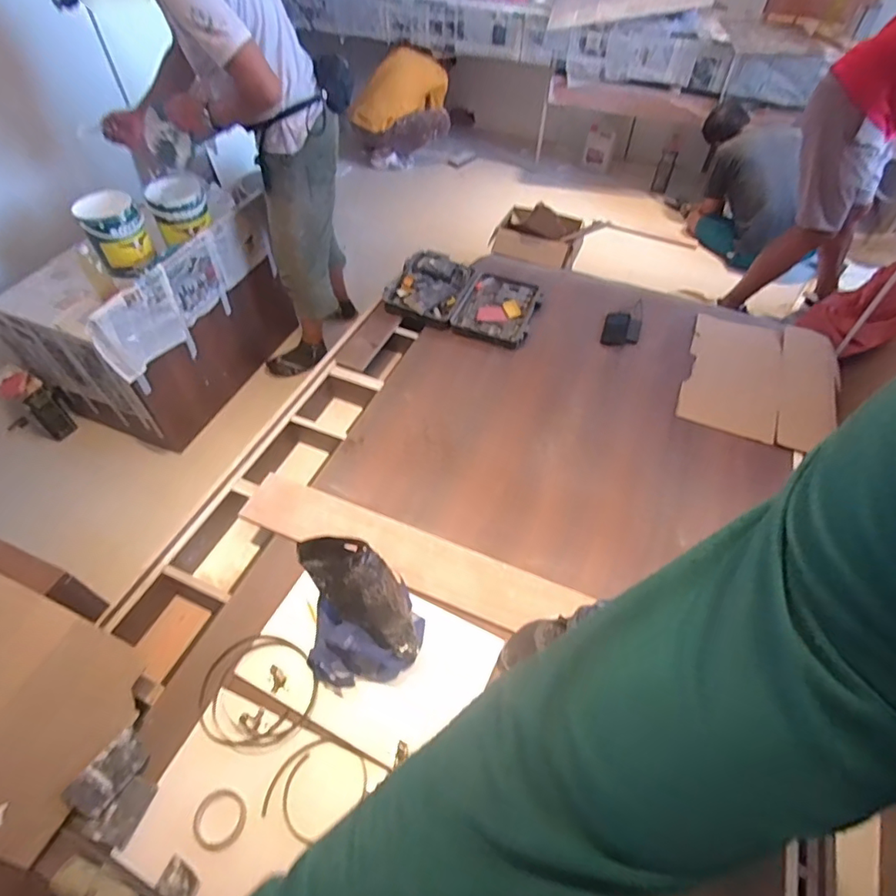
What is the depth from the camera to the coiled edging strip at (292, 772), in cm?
96.9
